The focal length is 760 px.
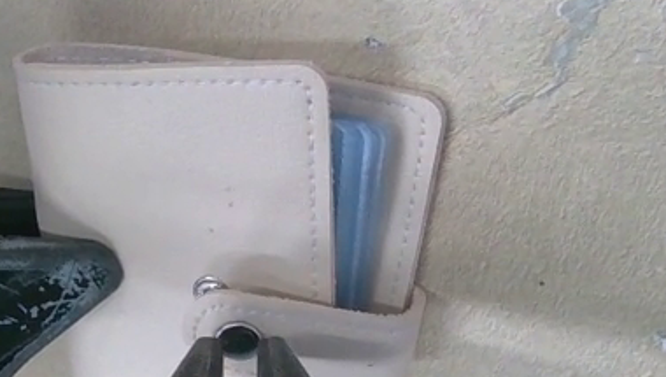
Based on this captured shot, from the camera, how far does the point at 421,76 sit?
14.7 centimetres

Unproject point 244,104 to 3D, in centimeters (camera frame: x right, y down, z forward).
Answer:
(-1.6, -1.5, 13.9)

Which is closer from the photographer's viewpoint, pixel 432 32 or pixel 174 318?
pixel 432 32

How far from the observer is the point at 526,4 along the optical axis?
0.448ft

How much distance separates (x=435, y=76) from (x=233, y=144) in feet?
0.129

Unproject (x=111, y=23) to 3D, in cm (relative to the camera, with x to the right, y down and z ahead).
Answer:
(-4.9, -3.6, 16.6)

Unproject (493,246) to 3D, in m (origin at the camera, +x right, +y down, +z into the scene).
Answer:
(0.031, 0.012, 0.155)

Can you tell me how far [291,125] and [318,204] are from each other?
0.016 meters

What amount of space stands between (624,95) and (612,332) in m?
0.047

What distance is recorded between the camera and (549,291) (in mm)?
154

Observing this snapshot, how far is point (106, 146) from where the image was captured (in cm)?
14.8

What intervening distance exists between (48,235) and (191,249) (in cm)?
3.3

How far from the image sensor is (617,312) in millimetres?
151

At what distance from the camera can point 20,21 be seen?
0.175m

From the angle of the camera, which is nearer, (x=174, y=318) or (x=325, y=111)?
(x=325, y=111)

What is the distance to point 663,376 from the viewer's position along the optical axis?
0.500 feet

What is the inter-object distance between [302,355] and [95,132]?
2.39 inches

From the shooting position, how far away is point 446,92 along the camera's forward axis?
5.78 inches

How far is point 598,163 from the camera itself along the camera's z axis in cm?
14.2

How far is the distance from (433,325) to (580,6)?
0.070 m
